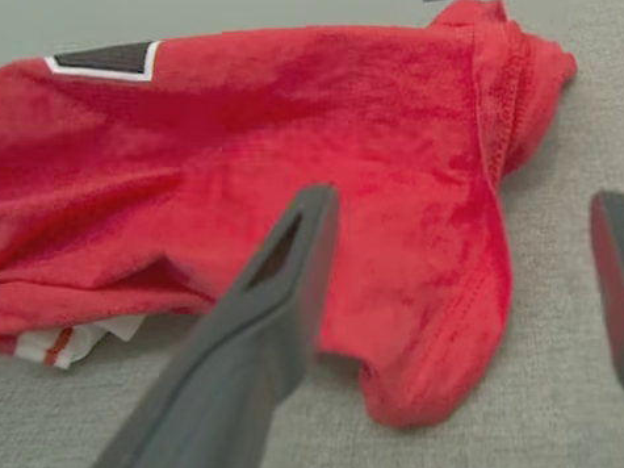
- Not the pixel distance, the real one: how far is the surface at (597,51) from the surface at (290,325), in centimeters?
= 25.7
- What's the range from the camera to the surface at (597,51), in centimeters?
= 28.1
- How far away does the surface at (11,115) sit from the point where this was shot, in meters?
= 0.237
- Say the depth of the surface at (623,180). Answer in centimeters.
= 21.1
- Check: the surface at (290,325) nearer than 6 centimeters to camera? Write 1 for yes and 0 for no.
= 0
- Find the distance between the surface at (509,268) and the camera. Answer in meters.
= 0.189
